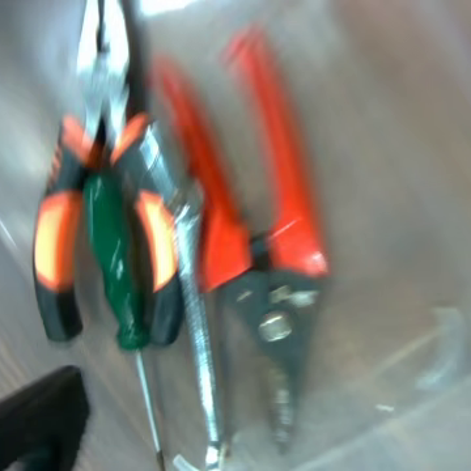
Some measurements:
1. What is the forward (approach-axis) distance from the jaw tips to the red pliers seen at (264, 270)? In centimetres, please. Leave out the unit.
8
